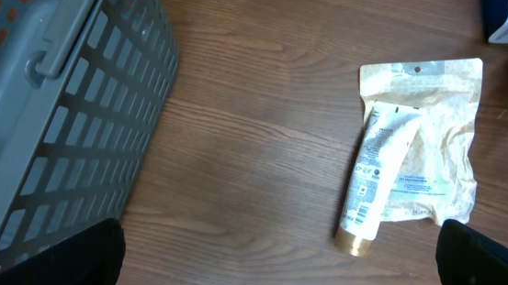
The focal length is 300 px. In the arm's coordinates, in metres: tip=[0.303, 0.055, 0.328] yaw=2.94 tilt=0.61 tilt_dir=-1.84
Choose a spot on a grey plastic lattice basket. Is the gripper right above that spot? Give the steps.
Grey plastic lattice basket: pixel (80, 44)
Going straight down, the gripper lands at: (265, 190)
Error right in the picture ≈ -0.123 m
Error up in the picture ≈ 0.101 m
Picture right, in the arm's axes = (cos(yaw), sin(yaw)) = (cos(2.94), sin(2.94)) = (-0.980, 0.200)
Picture up, in the arm's axes = (-sin(yaw), cos(yaw)) = (-0.200, -0.980)
Move = error right · picture right + error up · picture up = -0.123 · (-0.980, 0.200) + 0.101 · (-0.200, -0.980) = (0.100, -0.124) m
New position = tip + move = (0.303, 0.055) + (0.100, -0.124) = (0.403, -0.069) m
Distance to move = √(0.100² + (-0.124)²) = 0.159 m
Lined up (within 0.02 m)? 0.159 ≥ 0.02, so no
